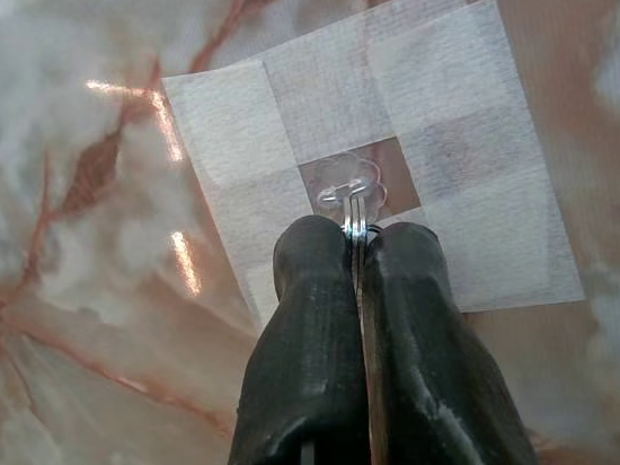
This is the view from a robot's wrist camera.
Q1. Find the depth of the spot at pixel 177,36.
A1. About 146 millimetres.

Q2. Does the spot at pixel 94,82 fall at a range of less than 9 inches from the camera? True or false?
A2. True.

